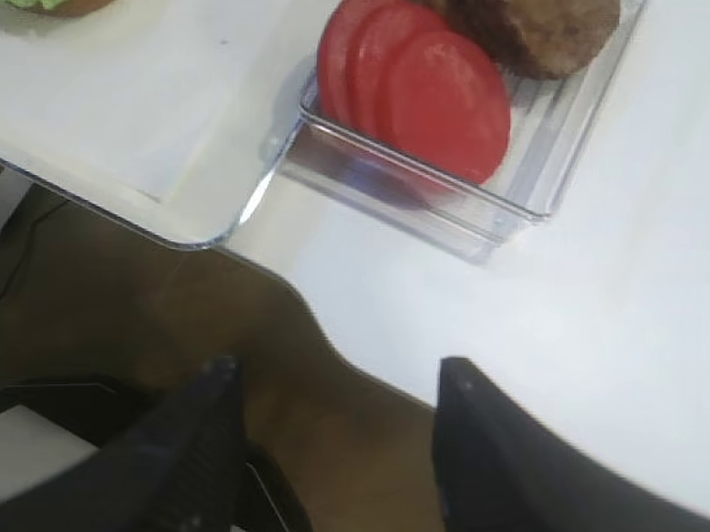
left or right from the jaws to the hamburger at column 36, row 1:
left
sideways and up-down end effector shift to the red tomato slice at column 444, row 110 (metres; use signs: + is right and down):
(+0.052, -0.027)
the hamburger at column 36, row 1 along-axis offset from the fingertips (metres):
0.265
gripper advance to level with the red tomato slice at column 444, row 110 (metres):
0.216
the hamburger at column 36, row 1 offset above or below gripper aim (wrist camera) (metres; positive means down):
-0.077
